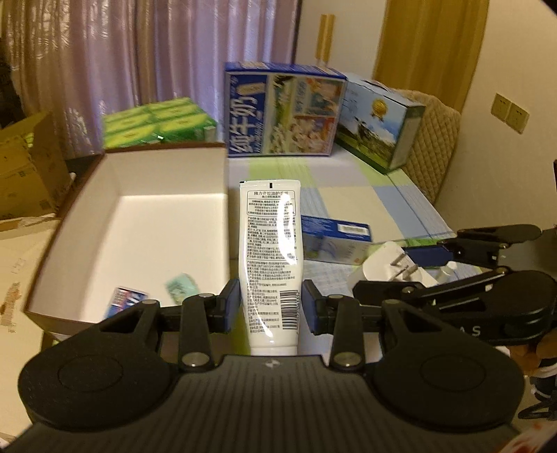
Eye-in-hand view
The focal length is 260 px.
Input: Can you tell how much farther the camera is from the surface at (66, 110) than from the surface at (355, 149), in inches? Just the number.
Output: 16.5
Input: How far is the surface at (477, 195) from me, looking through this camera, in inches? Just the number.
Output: 32.5
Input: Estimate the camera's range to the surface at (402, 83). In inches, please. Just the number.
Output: 27.7
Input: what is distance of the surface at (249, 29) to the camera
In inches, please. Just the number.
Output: 44.1
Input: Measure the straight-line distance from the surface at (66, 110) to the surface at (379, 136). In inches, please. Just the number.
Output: 67.5
